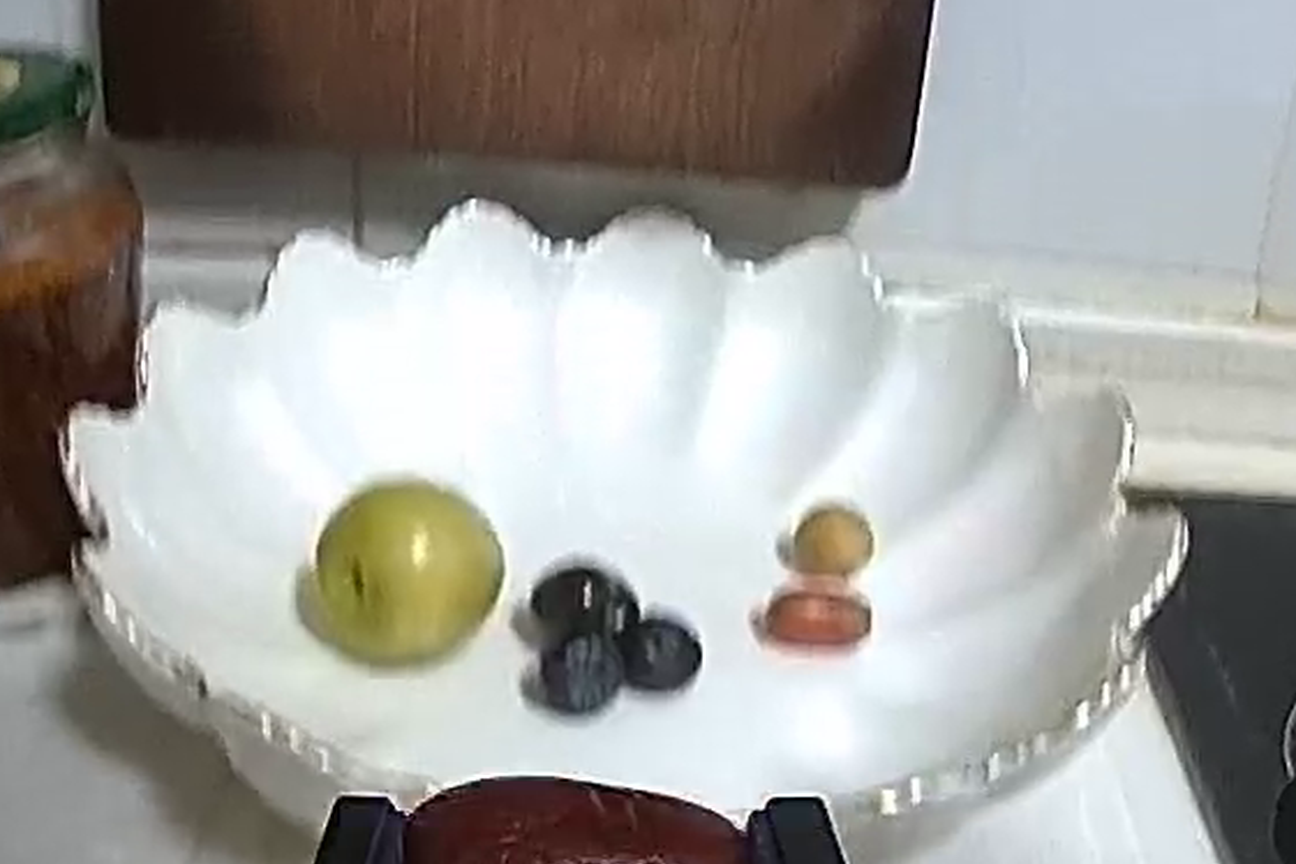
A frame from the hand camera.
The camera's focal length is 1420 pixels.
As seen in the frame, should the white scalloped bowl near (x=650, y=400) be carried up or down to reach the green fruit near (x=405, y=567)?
Down.
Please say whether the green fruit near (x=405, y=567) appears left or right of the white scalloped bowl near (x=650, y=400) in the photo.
Left.
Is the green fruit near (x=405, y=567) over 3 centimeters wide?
Yes.
